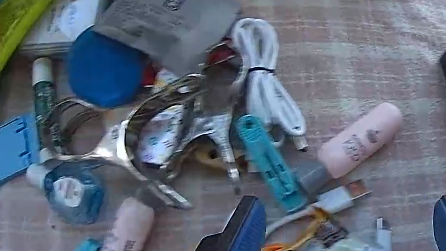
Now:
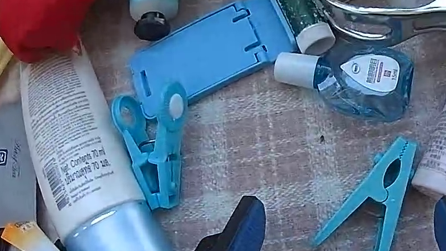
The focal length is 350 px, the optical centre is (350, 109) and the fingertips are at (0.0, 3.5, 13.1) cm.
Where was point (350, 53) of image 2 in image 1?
[63, 172]
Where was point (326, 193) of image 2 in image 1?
out of view
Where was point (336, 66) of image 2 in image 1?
[53, 181]
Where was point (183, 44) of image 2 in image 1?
out of view
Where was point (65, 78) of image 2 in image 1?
out of view
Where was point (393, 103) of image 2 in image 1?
[80, 214]
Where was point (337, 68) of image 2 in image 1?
[53, 183]
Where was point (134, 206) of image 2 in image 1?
out of view
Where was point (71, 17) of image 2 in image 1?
out of view
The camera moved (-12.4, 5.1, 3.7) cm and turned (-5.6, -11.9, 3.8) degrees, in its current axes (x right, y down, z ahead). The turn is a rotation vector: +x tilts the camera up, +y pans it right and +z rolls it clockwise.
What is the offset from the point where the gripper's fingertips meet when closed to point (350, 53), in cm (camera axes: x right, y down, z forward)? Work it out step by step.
In image 1: (63, 172)
Lens distortion: too large to triangulate
Depth by eye ≈ 13.8 cm
Right of the camera = (x - centre x) · depth / focal length = (350 - 350) · 13.8 / 350 = 0.0 cm
Down from the camera = (y - centre y) · depth / focal length = (53 - 109) · 13.8 / 350 = -2.2 cm
Offset = (right, down, depth) - fingertips = (0.0, -2.2, 13.8) - (0.0, 3.5, 13.1) = (0.0, -5.7, 0.7) cm
Would the fingertips close on that exact spot? no
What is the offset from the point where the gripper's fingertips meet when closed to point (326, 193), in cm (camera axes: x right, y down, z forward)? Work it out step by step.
In image 1: out of view, so can't triangulate
Depth by eye ≈ 13.7 cm
Right of the camera = (x - centre x) · depth / focal length = (326 - 350) · 13.7 / 350 = -0.9 cm
Down from the camera = (y - centre y) · depth / focal length = (193 - 109) · 13.7 / 350 = 3.3 cm
Offset = (right, down, depth) - fingertips = (-0.9, 3.3, 13.7) - (0.0, 3.5, 13.1) = (-0.9, -0.2, 0.6) cm
Would the fingertips close on that exact spot? maybe
